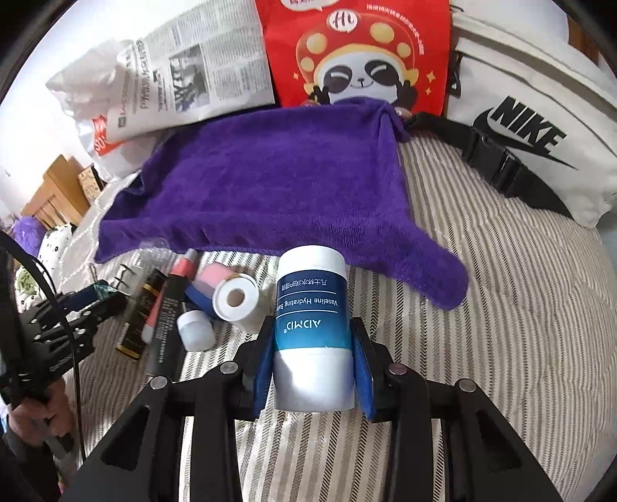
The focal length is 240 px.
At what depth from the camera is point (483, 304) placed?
5.14 inches

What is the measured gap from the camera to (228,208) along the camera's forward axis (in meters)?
0.213

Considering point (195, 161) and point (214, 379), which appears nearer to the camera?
point (214, 379)

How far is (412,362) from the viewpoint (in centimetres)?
12.1

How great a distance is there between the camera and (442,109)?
23.3cm

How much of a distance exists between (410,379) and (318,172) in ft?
0.660

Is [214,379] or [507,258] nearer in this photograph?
[214,379]

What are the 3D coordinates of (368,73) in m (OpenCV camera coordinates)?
(0.065, -0.227, 0.213)

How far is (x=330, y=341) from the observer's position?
90mm

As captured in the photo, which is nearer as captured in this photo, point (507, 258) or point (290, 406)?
point (290, 406)

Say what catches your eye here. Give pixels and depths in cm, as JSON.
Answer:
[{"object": "blue-and-white tube", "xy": [312, 328], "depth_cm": 9.1}, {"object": "purple towel", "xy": [270, 185], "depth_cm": 22.1}]

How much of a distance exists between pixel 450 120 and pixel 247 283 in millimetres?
305

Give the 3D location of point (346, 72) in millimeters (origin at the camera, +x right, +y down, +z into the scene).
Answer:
(40, -229, 218)

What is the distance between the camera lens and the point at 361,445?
99 mm

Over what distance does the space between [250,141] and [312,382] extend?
299mm

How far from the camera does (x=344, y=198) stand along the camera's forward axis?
0.644 ft

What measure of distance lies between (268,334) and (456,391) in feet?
0.252

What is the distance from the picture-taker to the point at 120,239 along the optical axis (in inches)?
8.07
